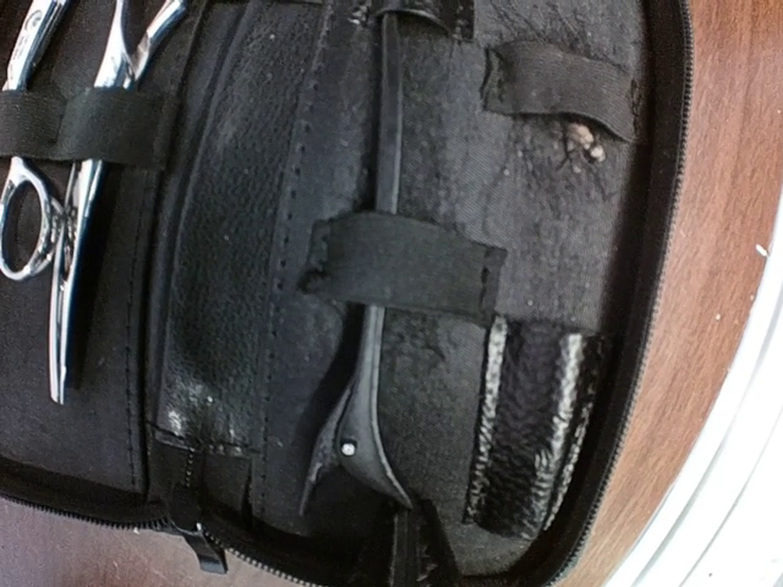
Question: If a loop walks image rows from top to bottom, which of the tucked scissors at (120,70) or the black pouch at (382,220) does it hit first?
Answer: the tucked scissors

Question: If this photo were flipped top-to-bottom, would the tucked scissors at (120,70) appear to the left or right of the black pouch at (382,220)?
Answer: left

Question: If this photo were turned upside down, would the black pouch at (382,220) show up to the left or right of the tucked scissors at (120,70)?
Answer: left

